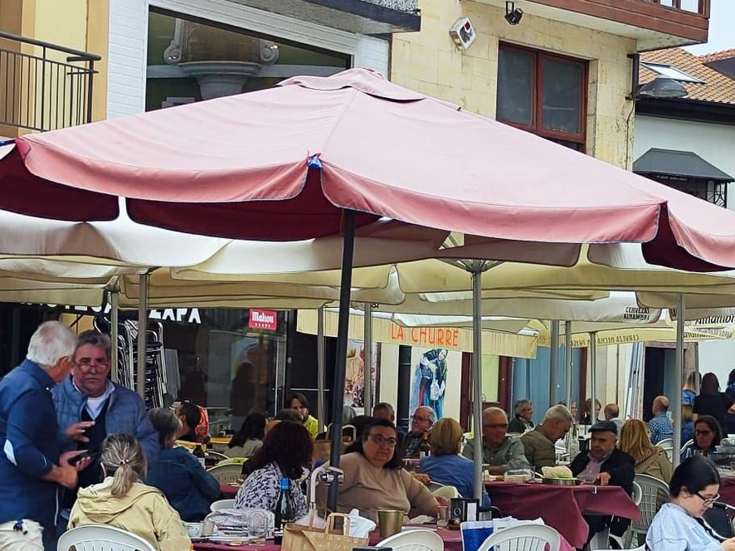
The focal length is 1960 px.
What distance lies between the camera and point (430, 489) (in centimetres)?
1208

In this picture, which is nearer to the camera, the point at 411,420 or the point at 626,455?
the point at 626,455

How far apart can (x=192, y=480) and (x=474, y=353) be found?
2.38 meters

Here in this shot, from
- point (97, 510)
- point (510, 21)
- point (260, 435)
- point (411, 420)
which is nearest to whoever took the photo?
point (97, 510)

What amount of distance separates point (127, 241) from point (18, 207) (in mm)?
1946

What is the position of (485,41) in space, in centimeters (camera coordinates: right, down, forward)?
(163, -321, 2699)

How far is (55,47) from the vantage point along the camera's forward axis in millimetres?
20303

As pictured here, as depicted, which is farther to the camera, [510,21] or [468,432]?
[510,21]

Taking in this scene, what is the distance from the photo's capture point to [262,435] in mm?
17440

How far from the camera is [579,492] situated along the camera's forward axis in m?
13.2

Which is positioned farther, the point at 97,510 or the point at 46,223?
the point at 46,223

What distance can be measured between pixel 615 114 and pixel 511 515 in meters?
16.5

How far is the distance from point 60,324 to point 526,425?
11.9 m

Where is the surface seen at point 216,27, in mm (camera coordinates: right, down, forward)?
(-1769, -2913, 23231)

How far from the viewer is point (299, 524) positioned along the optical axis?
936cm

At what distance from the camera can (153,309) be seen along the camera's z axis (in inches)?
867

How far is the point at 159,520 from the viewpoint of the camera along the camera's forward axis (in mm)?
9207

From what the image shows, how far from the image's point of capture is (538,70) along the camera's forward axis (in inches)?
1104

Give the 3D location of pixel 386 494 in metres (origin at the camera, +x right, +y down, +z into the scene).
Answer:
(0.10, 1.23, 10.93)

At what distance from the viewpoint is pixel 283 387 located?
2508 centimetres

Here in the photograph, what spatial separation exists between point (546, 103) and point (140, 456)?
64.1 ft

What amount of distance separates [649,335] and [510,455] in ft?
23.2

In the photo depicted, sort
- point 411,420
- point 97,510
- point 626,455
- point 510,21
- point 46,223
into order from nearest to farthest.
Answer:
point 97,510, point 46,223, point 626,455, point 411,420, point 510,21
